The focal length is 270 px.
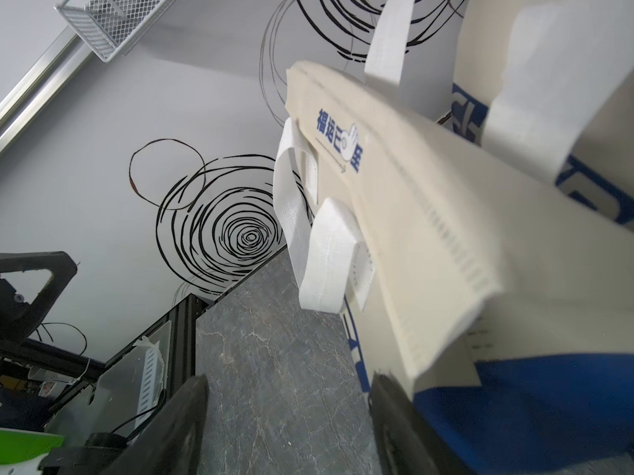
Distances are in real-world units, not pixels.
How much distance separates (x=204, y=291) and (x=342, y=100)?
55.2cm

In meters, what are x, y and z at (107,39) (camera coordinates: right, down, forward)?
(-0.226, -0.199, 0.263)

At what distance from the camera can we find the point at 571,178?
0.128 m

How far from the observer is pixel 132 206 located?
424mm

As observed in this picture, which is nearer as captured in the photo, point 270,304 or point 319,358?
point 319,358

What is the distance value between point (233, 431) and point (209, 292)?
295mm

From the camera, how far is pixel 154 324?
565 millimetres

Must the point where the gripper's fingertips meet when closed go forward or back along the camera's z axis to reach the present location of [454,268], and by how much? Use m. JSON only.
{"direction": "back", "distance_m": 0.037}

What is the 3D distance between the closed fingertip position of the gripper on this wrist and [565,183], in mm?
144

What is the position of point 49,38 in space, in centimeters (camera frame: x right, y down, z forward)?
(-32.0, -22.2, 28.4)

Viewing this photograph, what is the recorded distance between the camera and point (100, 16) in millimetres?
260

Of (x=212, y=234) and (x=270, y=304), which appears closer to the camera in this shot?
(x=270, y=304)

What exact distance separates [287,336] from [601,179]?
34.3 cm

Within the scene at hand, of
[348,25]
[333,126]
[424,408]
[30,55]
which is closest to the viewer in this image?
[424,408]

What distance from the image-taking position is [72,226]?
1.328 ft

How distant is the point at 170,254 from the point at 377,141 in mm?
516

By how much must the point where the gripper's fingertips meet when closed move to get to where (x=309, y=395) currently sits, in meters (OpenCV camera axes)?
(-0.001, 0.126, 0.225)

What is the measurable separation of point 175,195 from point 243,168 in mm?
126

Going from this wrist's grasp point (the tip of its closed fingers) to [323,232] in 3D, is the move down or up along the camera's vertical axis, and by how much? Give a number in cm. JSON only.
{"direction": "up", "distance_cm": 5.2}

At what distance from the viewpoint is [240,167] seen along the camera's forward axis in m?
0.457

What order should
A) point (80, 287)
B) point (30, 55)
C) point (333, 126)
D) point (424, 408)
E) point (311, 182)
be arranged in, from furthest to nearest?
point (80, 287) → point (30, 55) → point (311, 182) → point (333, 126) → point (424, 408)

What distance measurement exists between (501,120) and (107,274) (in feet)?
1.985

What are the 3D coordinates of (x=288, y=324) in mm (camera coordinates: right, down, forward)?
(-45, 120, 393)

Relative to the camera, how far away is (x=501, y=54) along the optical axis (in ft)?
0.468

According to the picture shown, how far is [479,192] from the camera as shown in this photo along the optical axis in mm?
63

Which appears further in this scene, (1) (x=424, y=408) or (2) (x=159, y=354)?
(2) (x=159, y=354)

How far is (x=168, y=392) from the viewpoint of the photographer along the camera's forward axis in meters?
0.430
